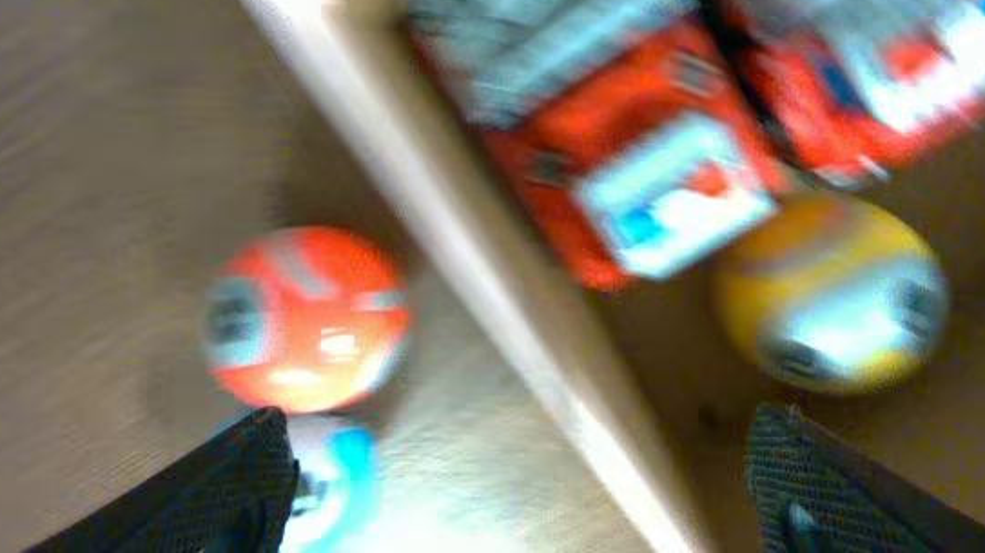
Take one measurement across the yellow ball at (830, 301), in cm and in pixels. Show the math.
Physical size ≈ 5.5 cm
Edges: (753, 359), (919, 236)
Apparent size = sqrt((919 - 753)^2 + (359 - 236)^2) = 207 px
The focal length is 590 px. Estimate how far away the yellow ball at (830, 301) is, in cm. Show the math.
Distance from the camera = focal length * physical size / apparent size = 590 * 5.5 / 207 = 15.7 cm
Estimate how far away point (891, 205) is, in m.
0.201
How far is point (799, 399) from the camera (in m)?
0.214
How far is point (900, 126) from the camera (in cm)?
13.2
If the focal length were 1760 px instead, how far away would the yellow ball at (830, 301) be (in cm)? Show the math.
Distance from the camera = focal length * physical size / apparent size = 1760 * 5.5 / 207 = 46.8 cm
